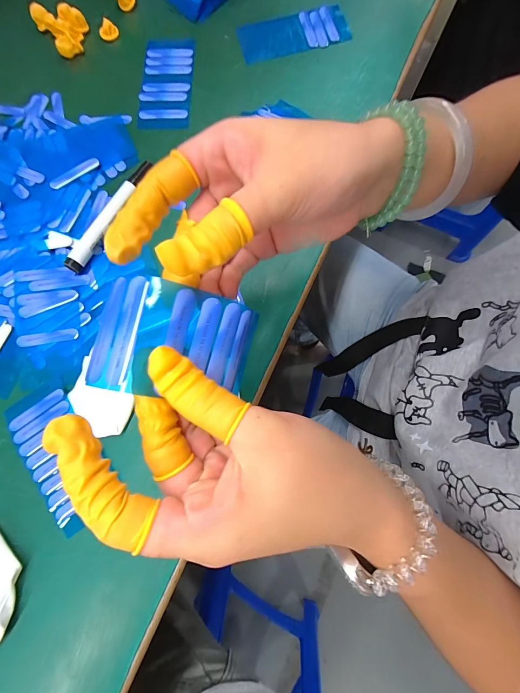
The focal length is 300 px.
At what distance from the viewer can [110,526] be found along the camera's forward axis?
108mm

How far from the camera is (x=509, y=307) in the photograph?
263 mm

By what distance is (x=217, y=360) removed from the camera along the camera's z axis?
0.153 metres

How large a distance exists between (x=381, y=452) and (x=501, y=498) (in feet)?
0.555

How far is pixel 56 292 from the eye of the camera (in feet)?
0.879

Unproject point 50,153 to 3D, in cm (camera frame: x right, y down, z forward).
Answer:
(-20.8, -19.2, 29.9)

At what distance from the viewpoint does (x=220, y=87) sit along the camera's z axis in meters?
0.321

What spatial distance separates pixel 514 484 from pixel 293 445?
180mm

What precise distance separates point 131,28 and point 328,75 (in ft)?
0.809

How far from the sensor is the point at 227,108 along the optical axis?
12.43 inches

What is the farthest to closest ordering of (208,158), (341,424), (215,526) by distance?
(341,424)
(208,158)
(215,526)

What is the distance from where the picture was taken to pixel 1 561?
224mm

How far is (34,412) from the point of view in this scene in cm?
25.0

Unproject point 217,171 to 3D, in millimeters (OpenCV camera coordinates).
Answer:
(-21, -87, 150)

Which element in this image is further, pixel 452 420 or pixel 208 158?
pixel 452 420

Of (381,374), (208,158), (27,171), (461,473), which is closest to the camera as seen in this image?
(208,158)

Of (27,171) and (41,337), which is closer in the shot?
(41,337)

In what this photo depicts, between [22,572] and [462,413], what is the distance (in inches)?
14.79

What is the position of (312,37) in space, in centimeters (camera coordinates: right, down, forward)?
(5.9, -34.4, 33.4)

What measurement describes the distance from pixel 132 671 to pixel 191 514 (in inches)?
8.53

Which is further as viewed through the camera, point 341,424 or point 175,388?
point 341,424

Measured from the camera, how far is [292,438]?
12.8cm

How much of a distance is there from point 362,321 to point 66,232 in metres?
0.392
